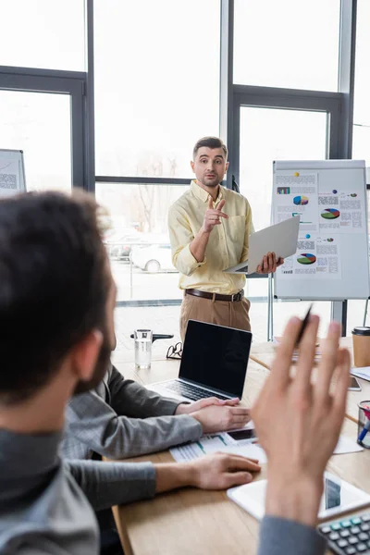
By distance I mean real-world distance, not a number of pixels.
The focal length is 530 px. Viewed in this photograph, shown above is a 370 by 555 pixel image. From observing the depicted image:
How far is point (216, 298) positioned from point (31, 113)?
1779mm

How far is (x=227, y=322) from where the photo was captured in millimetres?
3078

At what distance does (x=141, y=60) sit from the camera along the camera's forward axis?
370 cm

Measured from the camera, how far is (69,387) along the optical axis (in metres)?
0.62

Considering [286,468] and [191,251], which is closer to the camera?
[286,468]

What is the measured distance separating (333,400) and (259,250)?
75.7 inches

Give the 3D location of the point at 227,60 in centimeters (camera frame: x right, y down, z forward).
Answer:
(31, -157, 382)

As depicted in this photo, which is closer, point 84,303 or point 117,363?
point 84,303

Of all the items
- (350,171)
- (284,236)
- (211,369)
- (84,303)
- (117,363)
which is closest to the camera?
(84,303)

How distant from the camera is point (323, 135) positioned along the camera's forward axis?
423 centimetres

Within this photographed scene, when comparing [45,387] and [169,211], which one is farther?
[169,211]

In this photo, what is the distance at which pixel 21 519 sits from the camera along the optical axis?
569 millimetres

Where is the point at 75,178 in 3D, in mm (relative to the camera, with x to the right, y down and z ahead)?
(-751, -682, 3615)

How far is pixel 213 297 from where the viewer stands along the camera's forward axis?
3039 millimetres

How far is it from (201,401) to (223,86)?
300 cm

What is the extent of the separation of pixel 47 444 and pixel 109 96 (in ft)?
11.1

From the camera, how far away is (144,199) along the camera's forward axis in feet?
12.5

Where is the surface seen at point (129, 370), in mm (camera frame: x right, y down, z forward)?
(-210, 354, 2010)

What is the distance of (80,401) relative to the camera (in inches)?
49.0

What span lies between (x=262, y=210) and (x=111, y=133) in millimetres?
1266

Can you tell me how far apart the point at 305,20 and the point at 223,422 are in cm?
369

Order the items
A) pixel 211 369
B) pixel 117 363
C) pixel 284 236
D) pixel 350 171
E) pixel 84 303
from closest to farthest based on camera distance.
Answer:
pixel 84 303 → pixel 211 369 → pixel 117 363 → pixel 284 236 → pixel 350 171

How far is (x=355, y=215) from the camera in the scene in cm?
366
